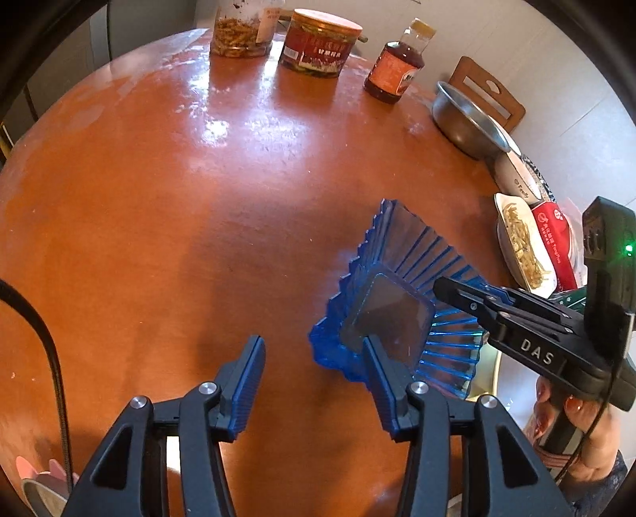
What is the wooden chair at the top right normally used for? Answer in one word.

Sitting

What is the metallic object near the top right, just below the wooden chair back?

A silver metal bowl

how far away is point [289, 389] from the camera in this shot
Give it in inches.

5.4 in

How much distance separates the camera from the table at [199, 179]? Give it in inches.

6.3 in

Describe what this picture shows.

A shiny reddish-brown table holds a blue translucent ribbed container, with jars, a bottle and bowls near its far edge, while black and blue grippers reach in from the bottom and a hand holds a device on the right.

